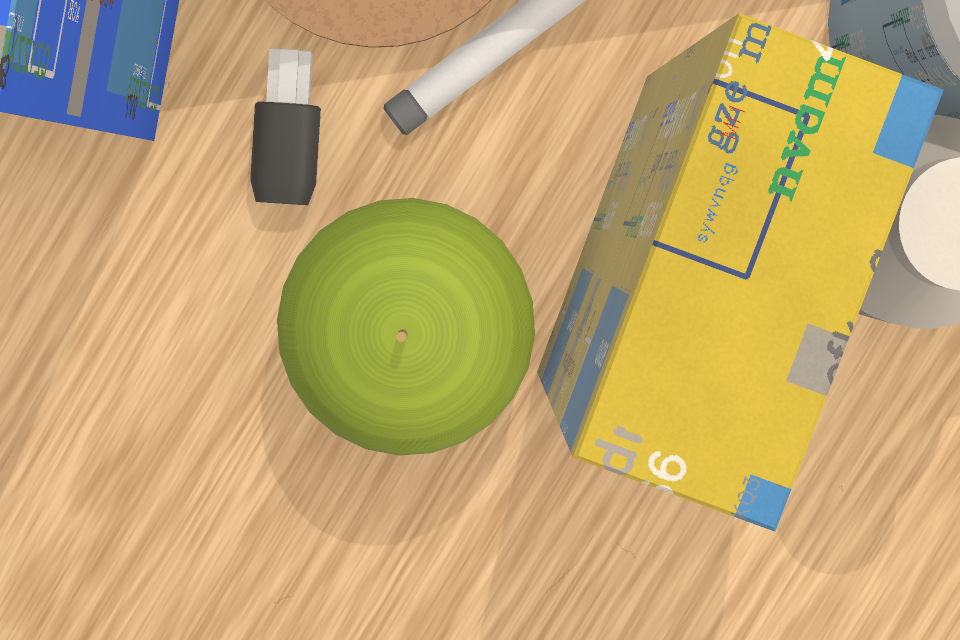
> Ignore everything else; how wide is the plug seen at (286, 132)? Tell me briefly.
The width across the plug seen at (286, 132) works out to 1.8 cm.
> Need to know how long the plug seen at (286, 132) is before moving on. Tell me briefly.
The object referred to as the plug seen at (286, 132) is roughly 4.3 cm long.
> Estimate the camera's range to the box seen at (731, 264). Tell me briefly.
In this image, the depth of the box seen at (731, 264) is roughly 37.5 cm.
